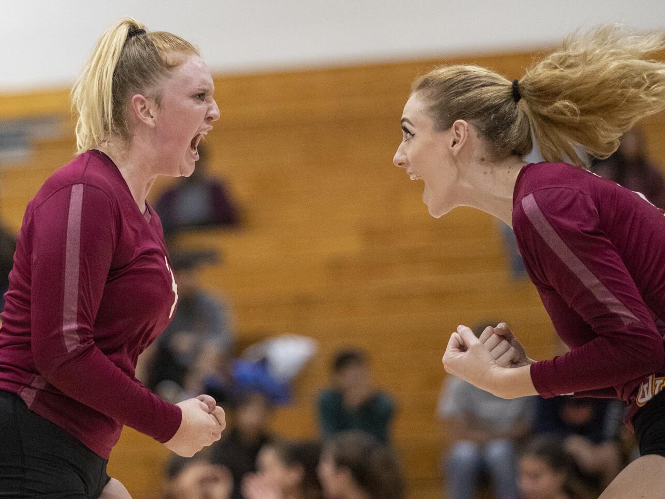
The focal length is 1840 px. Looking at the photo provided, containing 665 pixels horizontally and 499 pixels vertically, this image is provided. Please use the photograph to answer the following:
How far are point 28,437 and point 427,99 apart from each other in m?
1.50

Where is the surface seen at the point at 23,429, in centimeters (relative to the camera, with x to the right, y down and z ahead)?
(-65, 38, 389)

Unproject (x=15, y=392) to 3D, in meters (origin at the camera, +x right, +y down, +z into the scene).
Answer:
(-0.67, 0.30, 3.92)

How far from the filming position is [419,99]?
4.84 m

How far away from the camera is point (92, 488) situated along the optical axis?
13.8 ft

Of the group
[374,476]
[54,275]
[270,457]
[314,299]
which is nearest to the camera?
[54,275]

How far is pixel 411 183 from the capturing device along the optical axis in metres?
16.4

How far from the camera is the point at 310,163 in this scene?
57.2 feet

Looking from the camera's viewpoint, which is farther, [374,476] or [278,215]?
[278,215]

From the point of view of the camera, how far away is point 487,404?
11.5 m

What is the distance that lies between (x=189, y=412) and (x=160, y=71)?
2.70ft

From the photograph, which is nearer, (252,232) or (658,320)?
(658,320)

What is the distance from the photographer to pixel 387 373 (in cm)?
1388

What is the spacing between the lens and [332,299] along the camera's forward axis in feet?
48.9

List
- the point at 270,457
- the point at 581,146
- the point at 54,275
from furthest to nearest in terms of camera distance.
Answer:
the point at 270,457 → the point at 581,146 → the point at 54,275

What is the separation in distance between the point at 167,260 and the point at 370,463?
13.5 ft

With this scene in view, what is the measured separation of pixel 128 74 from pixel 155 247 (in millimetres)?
420

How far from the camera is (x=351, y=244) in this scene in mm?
15751

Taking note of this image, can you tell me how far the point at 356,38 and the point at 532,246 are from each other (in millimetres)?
14034

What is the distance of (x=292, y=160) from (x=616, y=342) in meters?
13.7

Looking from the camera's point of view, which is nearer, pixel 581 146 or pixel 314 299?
pixel 581 146

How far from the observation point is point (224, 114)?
18698 mm

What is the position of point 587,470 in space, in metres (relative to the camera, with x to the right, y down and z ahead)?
(1.19, 1.03, 8.59)
